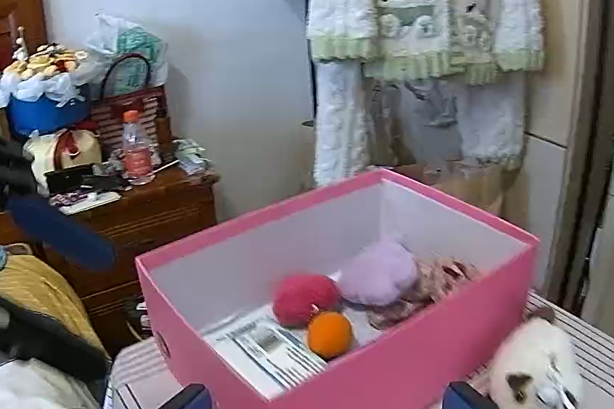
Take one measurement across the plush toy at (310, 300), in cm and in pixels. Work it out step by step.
Physical size ~ 6.2 cm
Opposite edges: (273, 300), (340, 300)
Size in the image = 340 - 273 = 67 px
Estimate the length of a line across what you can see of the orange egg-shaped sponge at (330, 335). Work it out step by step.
Physical size ~ 3.7 cm
Opposite edges: (307, 335), (352, 335)
Size in the image = 352 - 307 = 45 px
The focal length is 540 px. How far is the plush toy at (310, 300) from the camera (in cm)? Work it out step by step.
Depth = focal length * physical size / size in the image = 540 * 6.2 / 67 = 50.0 cm
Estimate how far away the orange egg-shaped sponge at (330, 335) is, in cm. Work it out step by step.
Depth = focal length * physical size / size in the image = 540 * 3.7 / 45 = 44.4 cm
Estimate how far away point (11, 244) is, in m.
1.112
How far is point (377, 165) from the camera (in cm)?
160.8
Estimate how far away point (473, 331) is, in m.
0.409
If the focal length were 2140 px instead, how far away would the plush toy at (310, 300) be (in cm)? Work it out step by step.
Depth = focal length * physical size / size in the image = 2140 * 6.2 / 67 = 198.0 cm
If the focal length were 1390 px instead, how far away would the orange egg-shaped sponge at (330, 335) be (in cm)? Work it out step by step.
Depth = focal length * physical size / size in the image = 1390 * 3.7 / 45 = 114.3 cm
